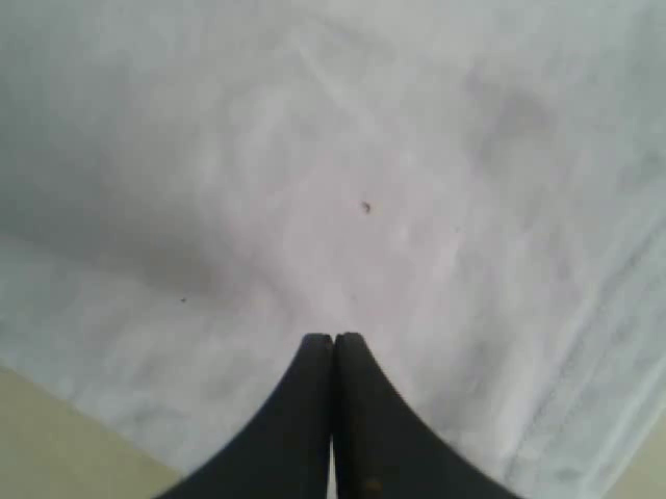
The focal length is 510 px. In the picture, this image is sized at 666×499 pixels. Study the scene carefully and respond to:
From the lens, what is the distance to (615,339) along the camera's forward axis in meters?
0.15

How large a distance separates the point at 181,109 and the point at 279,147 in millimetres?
28

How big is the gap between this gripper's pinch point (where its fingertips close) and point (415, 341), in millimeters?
40

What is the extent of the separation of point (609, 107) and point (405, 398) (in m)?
0.10

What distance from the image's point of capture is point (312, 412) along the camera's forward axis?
8.2 centimetres

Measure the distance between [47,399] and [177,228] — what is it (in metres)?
0.07

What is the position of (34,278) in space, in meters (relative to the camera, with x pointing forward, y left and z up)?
(0.158, 0.091, -0.014)

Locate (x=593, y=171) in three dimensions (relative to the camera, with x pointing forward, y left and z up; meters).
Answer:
(0.141, -0.071, 0.016)

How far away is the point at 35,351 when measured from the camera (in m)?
0.17

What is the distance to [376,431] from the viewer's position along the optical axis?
7.7 centimetres

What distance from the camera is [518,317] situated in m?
0.15

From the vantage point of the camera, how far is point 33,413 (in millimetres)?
169

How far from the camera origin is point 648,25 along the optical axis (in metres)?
0.14

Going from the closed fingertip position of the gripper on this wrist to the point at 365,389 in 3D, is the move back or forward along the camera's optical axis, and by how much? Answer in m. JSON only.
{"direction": "back", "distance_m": 0.031}

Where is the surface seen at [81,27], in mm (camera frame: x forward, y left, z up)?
(137, 66, 54)

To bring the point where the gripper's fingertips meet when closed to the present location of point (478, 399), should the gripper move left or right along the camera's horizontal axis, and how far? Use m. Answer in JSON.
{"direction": "right", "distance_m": 0.044}

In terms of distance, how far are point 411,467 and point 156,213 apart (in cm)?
10.9

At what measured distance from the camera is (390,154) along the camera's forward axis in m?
0.14

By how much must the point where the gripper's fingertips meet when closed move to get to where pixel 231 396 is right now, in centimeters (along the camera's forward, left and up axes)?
(3.9, 3.0, -1.9)

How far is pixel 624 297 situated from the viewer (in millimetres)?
144

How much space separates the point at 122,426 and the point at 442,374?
0.10 metres
